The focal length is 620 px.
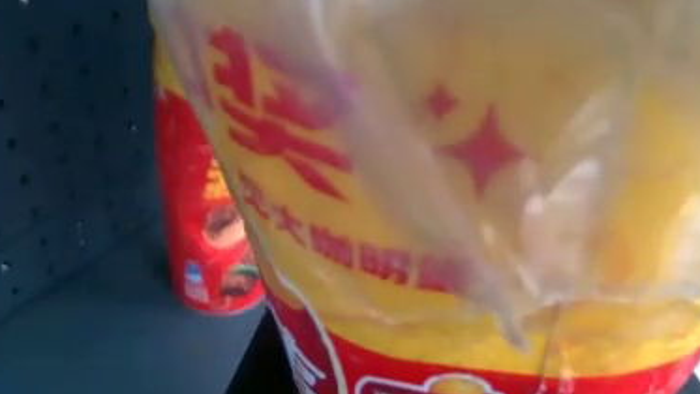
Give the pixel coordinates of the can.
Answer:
(207, 212)

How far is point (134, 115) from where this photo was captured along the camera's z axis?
1.345 ft

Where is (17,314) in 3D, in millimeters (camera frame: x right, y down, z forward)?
(-203, 73, 392)

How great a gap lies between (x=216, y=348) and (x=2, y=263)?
132 mm

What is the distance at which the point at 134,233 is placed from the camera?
1.497ft

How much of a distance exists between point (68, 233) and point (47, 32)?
5.14 inches

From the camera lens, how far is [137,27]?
1.247ft

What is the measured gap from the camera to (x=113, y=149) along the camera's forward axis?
1.335 ft

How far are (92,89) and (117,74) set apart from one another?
1.8 cm

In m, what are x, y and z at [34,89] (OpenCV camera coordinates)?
(-0.166, -0.057, 0.345)

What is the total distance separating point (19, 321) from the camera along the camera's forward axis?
388mm

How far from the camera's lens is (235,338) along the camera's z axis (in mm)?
399

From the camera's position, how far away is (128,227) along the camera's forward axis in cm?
44.8

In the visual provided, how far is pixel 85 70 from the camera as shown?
0.368 m
